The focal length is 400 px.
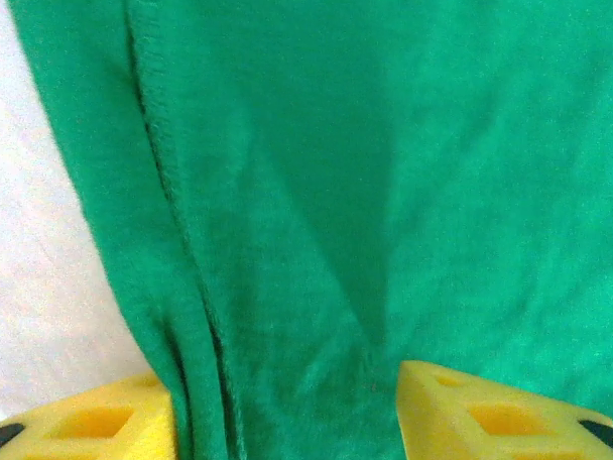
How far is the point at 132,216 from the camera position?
0.260 ft

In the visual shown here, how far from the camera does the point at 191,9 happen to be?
79 millimetres

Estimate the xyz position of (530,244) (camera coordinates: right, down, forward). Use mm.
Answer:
(59, 4, 106)

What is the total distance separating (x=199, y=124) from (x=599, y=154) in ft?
0.32

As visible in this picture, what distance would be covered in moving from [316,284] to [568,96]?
7.7 centimetres

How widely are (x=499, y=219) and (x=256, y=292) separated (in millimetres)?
64

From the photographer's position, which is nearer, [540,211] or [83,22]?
[83,22]

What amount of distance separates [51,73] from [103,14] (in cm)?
1.5

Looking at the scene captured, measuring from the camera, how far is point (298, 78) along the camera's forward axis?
0.09m

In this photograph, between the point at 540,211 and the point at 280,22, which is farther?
the point at 540,211

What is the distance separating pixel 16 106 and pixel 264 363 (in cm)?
7.7

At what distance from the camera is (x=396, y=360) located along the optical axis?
0.10 m

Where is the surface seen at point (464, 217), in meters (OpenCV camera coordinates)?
(0.039, -0.003, 0.099)

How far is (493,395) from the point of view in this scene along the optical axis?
72 millimetres

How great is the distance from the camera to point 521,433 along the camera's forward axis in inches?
2.71

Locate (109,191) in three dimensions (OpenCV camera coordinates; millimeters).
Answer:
(-39, -8, 77)

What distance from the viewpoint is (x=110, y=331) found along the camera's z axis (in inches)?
3.50

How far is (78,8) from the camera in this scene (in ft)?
0.24

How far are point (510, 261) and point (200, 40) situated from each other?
93mm

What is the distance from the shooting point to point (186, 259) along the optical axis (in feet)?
0.28
